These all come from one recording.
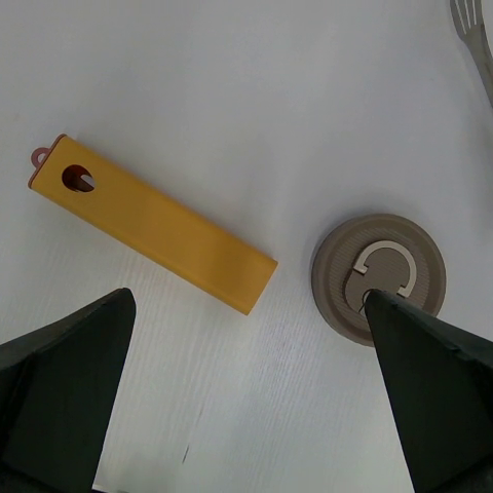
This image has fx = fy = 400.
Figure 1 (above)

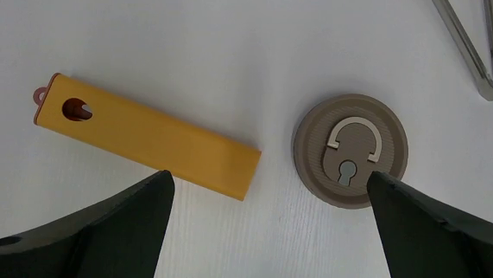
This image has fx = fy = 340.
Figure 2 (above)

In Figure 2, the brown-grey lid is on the right.
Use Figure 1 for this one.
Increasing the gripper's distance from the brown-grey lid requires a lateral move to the left.
